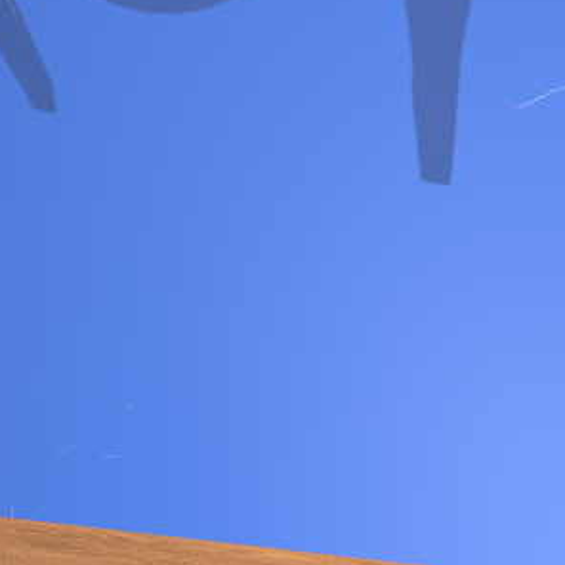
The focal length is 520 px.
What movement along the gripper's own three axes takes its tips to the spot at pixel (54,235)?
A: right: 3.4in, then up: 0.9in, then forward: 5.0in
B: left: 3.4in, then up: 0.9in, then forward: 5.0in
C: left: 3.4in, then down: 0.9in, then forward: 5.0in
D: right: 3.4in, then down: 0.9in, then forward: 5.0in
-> B
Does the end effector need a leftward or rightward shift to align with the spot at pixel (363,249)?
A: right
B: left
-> A
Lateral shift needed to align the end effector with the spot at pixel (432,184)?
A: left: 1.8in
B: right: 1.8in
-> B
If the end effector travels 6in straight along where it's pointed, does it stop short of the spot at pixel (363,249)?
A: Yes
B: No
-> B
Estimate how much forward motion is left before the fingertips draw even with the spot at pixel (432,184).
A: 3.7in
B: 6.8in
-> A
